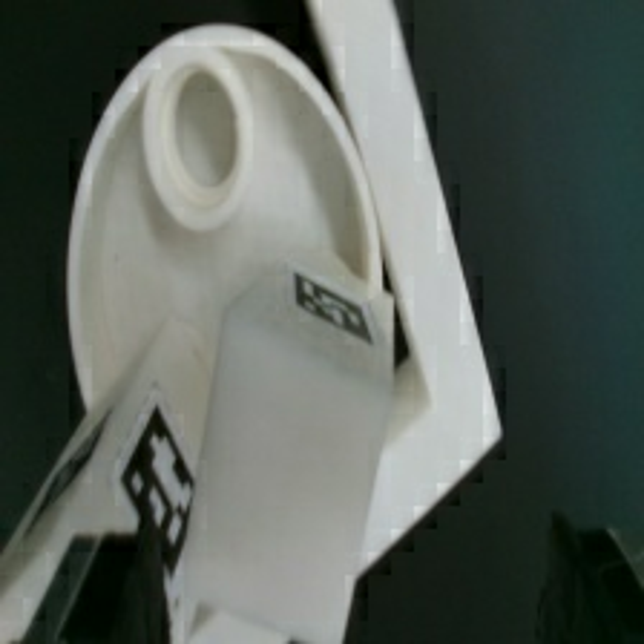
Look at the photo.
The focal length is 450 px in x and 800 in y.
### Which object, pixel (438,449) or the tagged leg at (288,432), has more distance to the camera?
Pixel (438,449) is farther.

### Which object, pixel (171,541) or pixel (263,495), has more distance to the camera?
Pixel (171,541) is farther.

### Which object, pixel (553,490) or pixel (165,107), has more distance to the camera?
Pixel (553,490) is farther.

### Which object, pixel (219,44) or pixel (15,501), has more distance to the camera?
Pixel (15,501) is farther.

